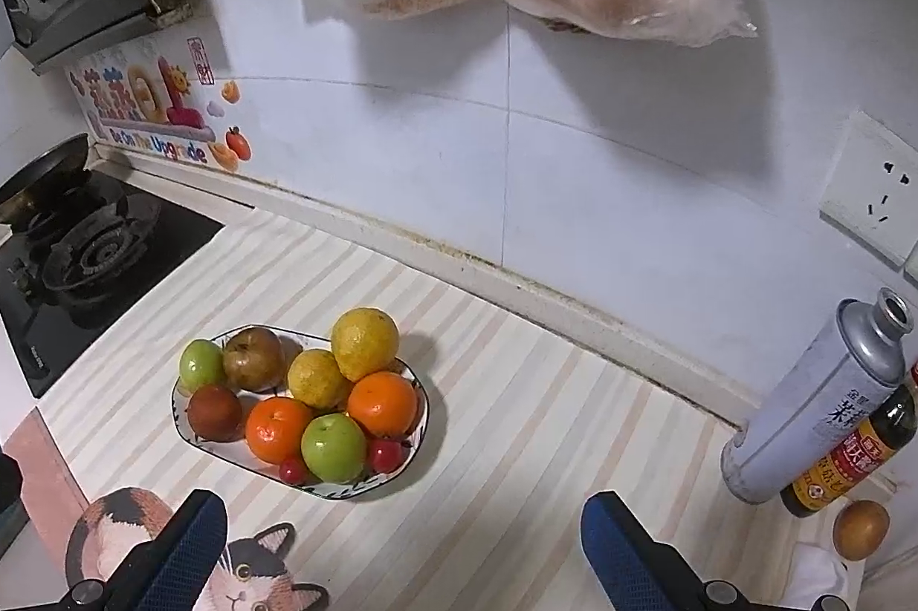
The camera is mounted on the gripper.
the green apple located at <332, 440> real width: 5.3 centimetres
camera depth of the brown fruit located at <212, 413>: 40.3 centimetres
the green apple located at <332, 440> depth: 36.4 centimetres
